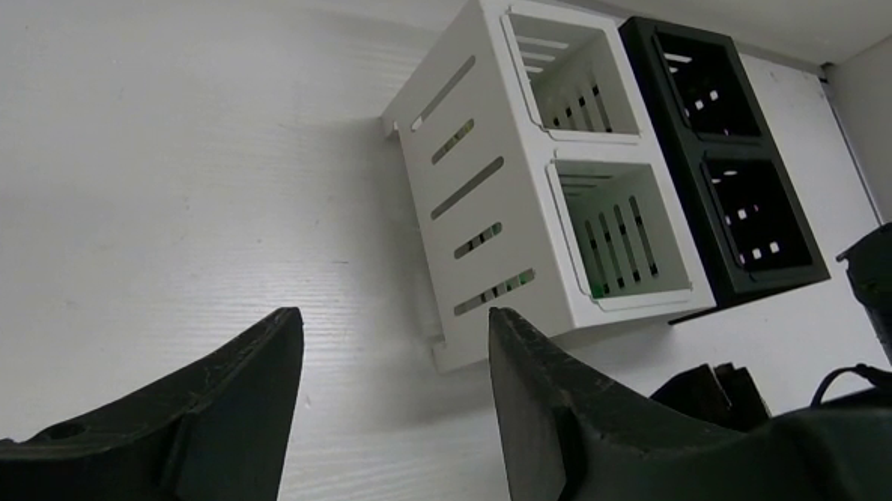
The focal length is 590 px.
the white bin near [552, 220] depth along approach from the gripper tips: 111 millimetres.
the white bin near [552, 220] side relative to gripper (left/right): Right.
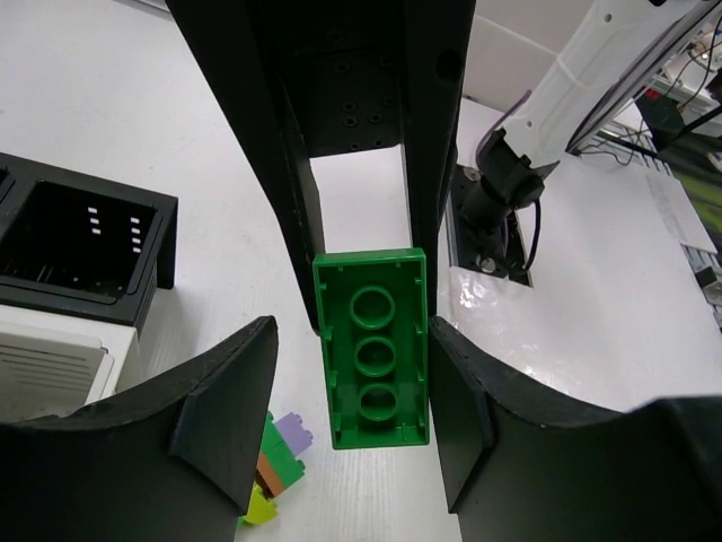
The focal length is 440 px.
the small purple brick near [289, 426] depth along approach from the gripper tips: 53 millimetres.
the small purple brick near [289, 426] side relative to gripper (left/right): Left.
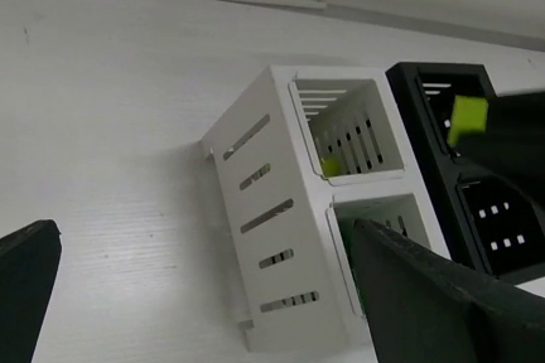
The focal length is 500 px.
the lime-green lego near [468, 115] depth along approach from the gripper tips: 77 millimetres.
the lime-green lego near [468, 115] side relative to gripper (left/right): Right.
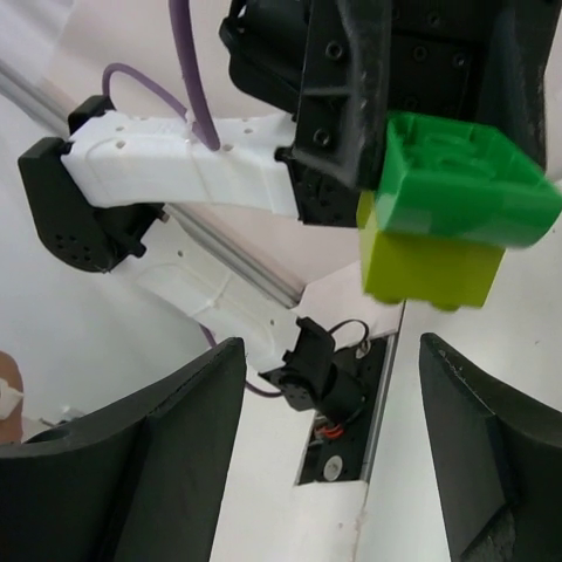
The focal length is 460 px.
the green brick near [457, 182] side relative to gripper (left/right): Right.
